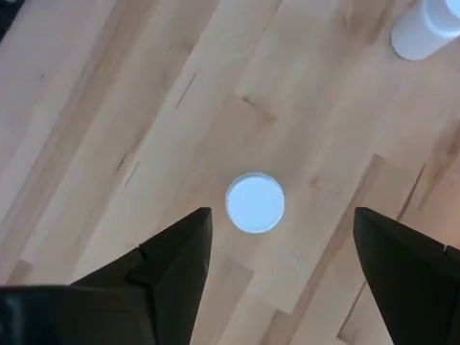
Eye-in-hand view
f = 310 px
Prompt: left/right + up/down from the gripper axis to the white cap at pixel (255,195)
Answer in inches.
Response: 0.5 in left, 1.0 in down

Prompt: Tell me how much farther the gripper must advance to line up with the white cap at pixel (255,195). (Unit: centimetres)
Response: 8.2 cm

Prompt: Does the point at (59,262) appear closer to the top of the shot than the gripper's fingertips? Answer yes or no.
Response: no

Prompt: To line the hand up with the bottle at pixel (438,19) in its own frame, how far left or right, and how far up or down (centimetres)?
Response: 11.1 cm right, 7.9 cm up

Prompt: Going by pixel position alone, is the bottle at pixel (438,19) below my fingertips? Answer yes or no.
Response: no

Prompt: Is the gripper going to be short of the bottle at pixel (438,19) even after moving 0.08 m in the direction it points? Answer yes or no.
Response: yes

